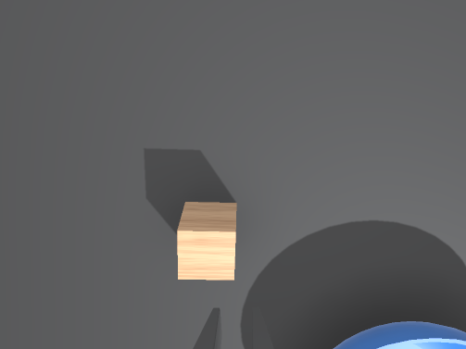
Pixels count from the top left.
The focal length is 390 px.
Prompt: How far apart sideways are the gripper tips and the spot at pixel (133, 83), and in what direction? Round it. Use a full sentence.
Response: Relative to the jaws, the side-to-side position of the spot at pixel (133, 83) is 7 cm to the left.

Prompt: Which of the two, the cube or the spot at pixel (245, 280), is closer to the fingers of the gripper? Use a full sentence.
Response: The fingertips lie closer to one of the cube and the spot at pixel (245, 280): the cube.

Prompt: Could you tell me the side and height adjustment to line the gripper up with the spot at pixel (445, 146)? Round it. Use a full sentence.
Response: The horizontal and vertical correction to target the spot at pixel (445, 146) is 13 cm to the right and 1 cm up.

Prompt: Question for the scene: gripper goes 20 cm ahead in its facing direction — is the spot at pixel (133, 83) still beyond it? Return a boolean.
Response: false

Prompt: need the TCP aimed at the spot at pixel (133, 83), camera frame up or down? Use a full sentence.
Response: Per the wrist feed, pointing the jaws at the spot at pixel (133, 83) needs a move up.

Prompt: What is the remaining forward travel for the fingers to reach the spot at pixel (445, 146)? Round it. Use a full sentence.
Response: In the gripper's forward direction, the gap from the tips to the spot at pixel (445, 146) measures 14 cm.

